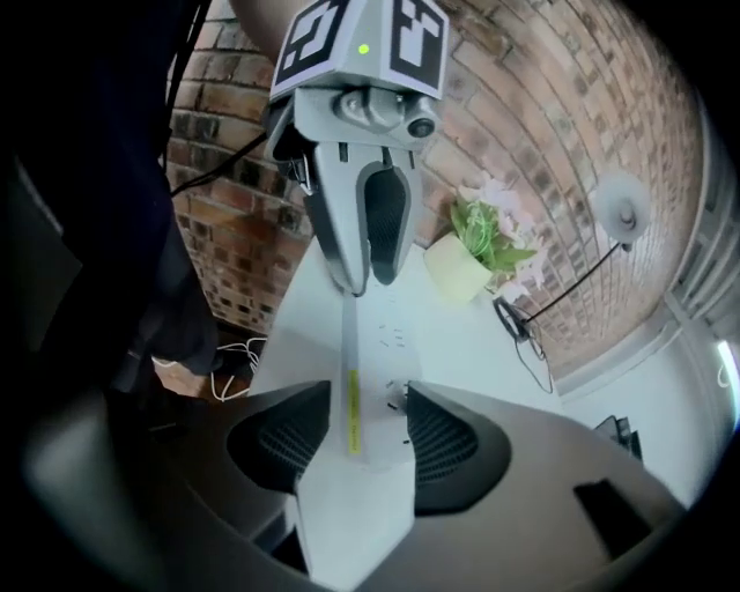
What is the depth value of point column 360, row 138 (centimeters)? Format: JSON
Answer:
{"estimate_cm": 7.8}
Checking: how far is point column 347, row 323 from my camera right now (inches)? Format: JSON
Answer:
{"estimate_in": 5.9}
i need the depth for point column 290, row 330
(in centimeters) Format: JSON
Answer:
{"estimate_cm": 12.0}
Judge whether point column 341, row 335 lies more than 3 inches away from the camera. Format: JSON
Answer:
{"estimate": true}
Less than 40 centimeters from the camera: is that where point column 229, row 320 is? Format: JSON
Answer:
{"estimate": false}
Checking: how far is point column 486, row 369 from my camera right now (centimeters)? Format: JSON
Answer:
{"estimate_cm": 21.7}
